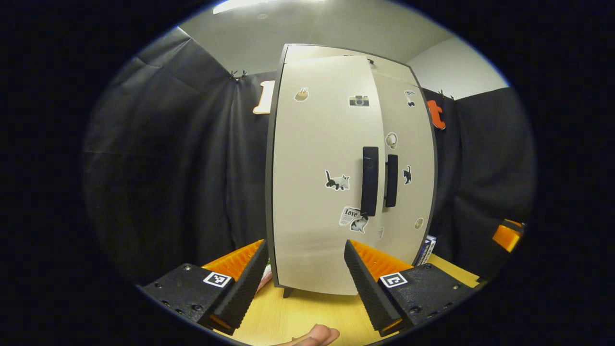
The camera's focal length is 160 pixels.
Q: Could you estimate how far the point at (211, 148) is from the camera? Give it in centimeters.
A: 68.8
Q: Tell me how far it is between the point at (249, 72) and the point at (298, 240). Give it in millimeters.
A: 1205
